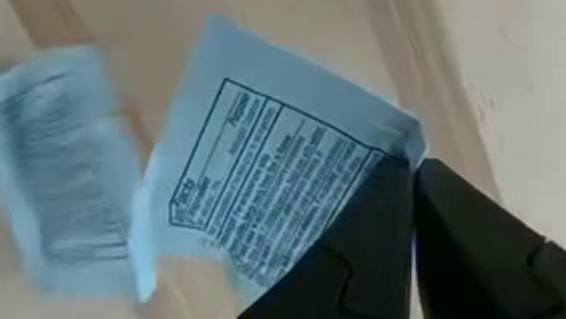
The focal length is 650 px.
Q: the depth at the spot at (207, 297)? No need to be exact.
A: approx. 17 cm
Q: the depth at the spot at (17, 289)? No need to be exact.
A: approx. 16 cm
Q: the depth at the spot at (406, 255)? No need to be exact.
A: approx. 7 cm
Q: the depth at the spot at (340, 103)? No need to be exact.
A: approx. 11 cm
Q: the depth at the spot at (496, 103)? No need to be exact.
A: approx. 18 cm
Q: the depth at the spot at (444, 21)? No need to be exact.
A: approx. 16 cm
